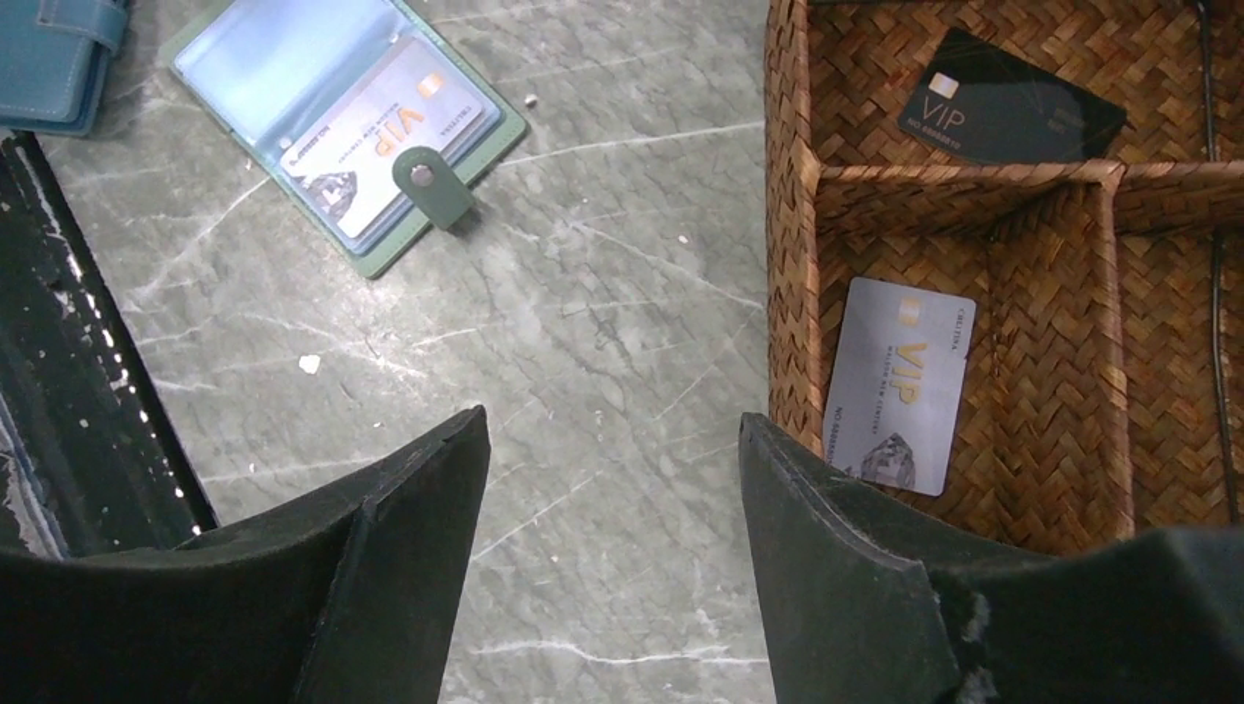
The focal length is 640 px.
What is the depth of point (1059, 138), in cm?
27.7
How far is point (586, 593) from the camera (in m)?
0.28
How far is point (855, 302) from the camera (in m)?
0.28
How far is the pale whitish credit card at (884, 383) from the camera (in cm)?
27.0
